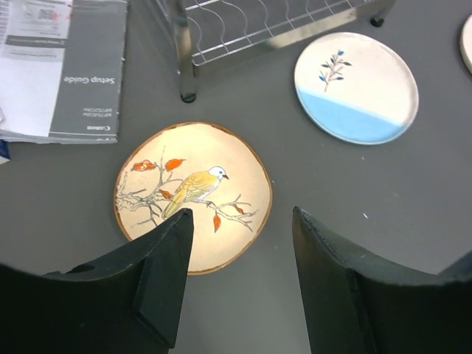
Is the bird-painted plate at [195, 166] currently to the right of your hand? No
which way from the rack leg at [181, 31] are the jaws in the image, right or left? Right
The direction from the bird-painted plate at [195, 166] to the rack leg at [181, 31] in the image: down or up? Up
